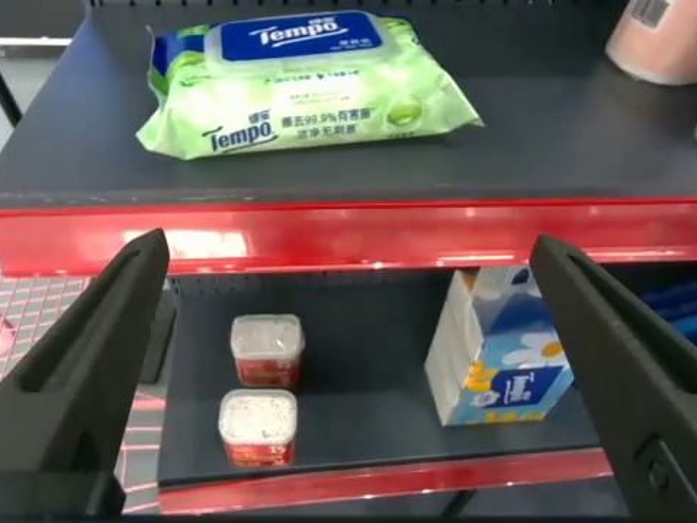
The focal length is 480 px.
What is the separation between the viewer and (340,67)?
278mm

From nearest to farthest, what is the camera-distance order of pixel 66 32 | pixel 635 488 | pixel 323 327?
1. pixel 635 488
2. pixel 323 327
3. pixel 66 32

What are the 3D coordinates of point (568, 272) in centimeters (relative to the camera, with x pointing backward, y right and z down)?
(-11.3, 5.1, 0.3)

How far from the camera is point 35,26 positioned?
214.3 cm

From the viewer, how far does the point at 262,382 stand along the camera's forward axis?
0.645m

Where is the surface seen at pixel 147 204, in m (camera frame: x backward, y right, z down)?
(-0.263, -0.112, -0.032)

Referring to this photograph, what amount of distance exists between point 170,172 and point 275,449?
0.373m

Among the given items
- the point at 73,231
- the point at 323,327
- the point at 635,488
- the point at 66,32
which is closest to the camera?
the point at 635,488

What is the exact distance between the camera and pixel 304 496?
1.913 feet

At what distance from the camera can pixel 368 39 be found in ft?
0.958

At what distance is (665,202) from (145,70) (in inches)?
14.70

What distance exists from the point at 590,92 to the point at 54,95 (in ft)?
1.328

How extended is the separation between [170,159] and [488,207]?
0.192 meters

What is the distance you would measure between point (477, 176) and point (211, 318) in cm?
53.4

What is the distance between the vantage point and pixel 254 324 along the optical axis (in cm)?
61.8

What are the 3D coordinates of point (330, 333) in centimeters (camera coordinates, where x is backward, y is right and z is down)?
(-72.0, -2.6, 10.8)

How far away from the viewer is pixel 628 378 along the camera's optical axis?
3.63 inches

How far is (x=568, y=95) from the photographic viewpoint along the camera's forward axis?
37.9 centimetres

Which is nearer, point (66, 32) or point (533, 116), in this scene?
point (533, 116)

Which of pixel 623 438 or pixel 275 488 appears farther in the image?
pixel 275 488

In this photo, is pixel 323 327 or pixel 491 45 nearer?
pixel 491 45

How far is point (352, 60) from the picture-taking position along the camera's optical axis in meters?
0.280

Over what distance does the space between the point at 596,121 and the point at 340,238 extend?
21.4 cm
